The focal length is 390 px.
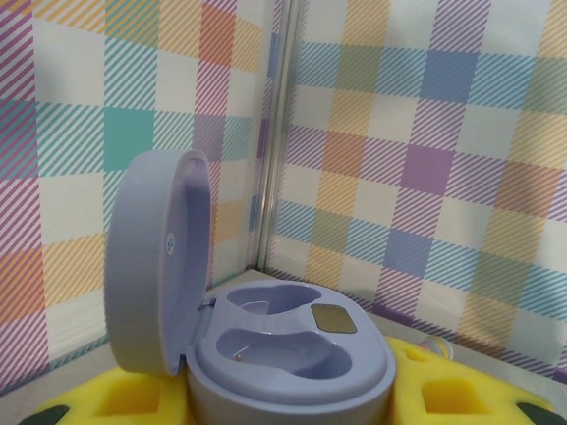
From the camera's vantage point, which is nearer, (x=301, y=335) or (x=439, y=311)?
(x=301, y=335)

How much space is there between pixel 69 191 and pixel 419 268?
0.647m

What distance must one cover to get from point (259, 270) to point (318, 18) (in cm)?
58.7

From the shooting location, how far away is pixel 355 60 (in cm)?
78.9

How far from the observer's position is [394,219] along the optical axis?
31.67 inches

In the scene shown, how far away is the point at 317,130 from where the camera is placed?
85.3cm

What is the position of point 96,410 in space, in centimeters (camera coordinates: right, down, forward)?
(-3.0, 3.2, 6.1)

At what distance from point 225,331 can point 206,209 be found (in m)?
0.035

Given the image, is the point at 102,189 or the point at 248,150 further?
the point at 248,150

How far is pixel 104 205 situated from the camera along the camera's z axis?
21.69 inches

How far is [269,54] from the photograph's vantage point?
0.817m

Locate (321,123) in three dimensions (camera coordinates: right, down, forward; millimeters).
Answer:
(84, -195, 847)

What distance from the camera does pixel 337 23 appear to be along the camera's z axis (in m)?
0.794

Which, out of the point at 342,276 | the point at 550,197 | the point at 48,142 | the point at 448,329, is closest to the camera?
the point at 48,142

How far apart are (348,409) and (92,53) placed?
54.5 cm

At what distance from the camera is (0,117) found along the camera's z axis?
41.2 centimetres

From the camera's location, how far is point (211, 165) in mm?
741
